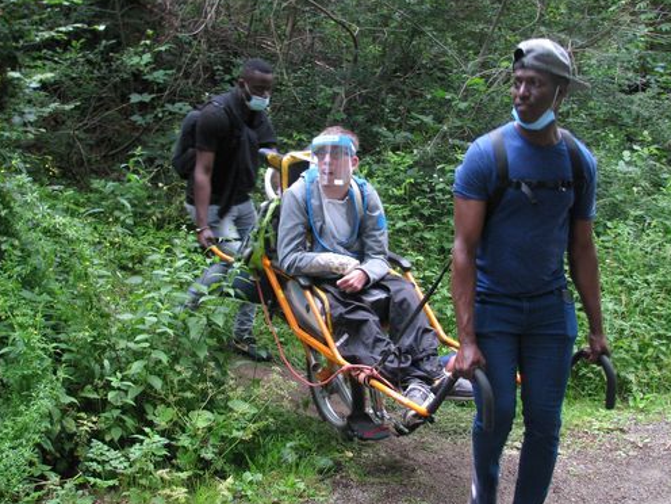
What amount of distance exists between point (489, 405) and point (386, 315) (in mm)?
1503

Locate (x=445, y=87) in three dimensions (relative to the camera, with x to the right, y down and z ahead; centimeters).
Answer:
(131, -195, 985)

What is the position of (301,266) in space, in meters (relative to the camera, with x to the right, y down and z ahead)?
(-0.20, 0.08, 4.86)

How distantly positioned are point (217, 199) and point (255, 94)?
0.83 meters

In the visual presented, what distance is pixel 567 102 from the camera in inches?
383

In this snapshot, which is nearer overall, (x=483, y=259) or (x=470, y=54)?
(x=483, y=259)

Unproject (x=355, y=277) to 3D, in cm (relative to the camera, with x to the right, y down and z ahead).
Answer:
(11, 14, 479)

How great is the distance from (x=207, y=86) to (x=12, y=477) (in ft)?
21.5

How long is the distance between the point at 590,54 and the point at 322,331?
21.8 feet

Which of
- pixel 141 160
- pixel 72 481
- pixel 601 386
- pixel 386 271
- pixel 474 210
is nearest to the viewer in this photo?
pixel 474 210

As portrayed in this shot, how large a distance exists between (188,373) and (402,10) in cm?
616

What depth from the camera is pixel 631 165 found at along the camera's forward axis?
9.43 m

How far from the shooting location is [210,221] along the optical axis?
623 cm

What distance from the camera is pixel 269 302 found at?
553 centimetres

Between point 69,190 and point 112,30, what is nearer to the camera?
point 69,190

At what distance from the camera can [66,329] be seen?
4.81 metres

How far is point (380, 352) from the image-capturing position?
4534 mm

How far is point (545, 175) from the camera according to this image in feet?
11.5

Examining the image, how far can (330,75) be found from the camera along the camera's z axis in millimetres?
9865

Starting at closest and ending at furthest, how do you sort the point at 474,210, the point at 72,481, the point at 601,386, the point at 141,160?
the point at 474,210
the point at 72,481
the point at 601,386
the point at 141,160

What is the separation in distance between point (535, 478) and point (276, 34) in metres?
7.33

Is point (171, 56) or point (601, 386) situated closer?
point (601, 386)

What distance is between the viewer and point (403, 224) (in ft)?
25.1
